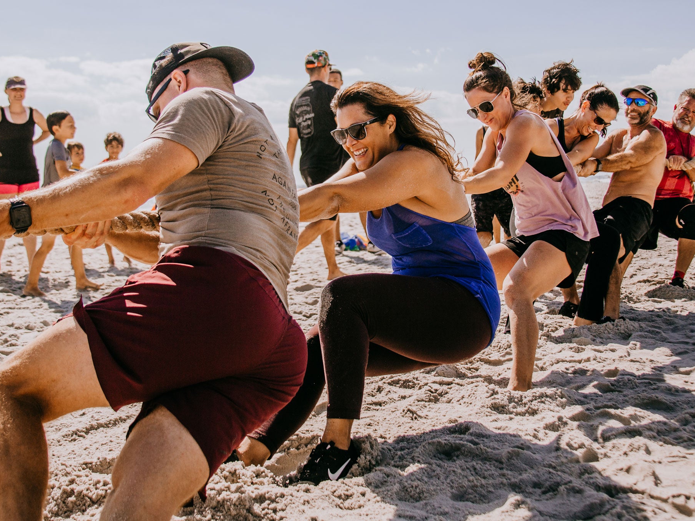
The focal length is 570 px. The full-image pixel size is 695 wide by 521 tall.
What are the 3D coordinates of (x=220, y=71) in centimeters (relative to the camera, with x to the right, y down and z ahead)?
(-43, -65, 199)

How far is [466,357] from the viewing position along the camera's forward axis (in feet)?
8.37

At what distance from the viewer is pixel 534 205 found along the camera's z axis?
3.55 metres

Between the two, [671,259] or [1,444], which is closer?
[1,444]

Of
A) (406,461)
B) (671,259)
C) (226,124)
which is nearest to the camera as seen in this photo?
(226,124)

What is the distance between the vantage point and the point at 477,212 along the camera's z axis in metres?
5.45

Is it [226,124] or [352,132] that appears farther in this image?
[352,132]

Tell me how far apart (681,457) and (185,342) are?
1922 mm

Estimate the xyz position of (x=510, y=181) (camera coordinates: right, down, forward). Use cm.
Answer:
(102, -49, 355)

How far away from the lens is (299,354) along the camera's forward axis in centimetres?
188

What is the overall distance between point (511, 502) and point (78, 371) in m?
1.48

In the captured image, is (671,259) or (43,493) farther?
(671,259)

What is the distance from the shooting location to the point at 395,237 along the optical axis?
2606 mm

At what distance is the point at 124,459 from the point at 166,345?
297 millimetres

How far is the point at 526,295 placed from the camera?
310 cm

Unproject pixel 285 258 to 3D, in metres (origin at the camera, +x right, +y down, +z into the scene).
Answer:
(-0.20, -0.01, 1.90)

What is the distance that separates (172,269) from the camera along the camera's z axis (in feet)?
5.40

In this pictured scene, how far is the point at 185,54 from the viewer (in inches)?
77.7

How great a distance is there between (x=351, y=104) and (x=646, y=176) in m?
2.91

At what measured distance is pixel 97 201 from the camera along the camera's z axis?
146 cm

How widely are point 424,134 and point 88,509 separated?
2.06 meters

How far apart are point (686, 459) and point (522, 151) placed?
6.08ft

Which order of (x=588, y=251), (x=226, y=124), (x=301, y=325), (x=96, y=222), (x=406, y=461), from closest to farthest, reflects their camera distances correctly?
(x=226, y=124) → (x=96, y=222) → (x=406, y=461) → (x=588, y=251) → (x=301, y=325)
